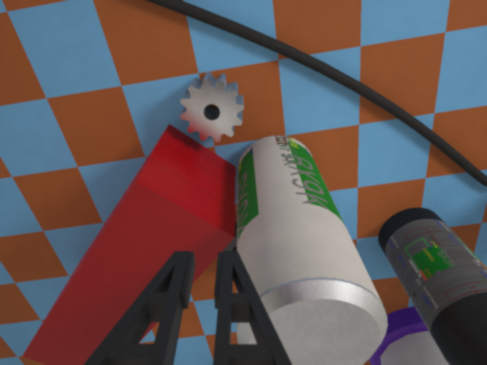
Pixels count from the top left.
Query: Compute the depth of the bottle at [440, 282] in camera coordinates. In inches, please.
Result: 7.5
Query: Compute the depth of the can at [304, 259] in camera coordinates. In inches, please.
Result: 4.3
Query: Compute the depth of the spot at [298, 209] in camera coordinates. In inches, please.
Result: 5.4
